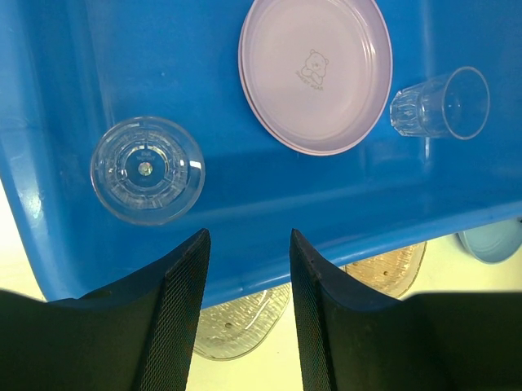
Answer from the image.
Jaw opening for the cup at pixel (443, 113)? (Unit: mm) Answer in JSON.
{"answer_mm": 72}
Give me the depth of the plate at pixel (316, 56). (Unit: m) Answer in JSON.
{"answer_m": 0.368}
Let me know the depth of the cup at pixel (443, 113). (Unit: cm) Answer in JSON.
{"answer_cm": 36.8}
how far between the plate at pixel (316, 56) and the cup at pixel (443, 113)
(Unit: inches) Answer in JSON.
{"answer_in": 6.4}
